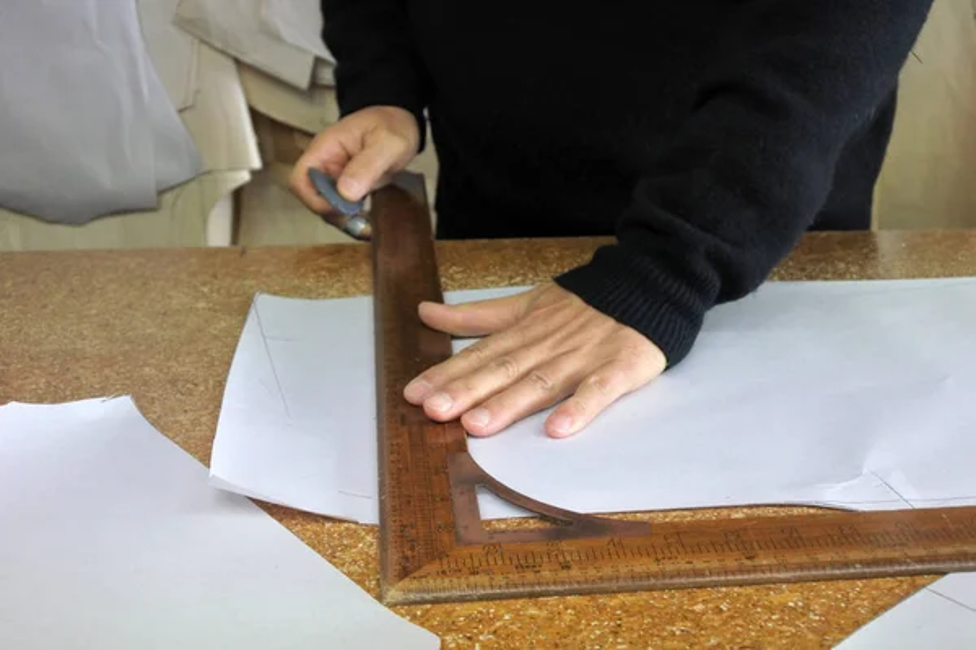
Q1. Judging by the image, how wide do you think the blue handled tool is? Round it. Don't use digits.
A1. two centimetres

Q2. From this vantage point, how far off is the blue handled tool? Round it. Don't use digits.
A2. one hundred twenty-one centimetres

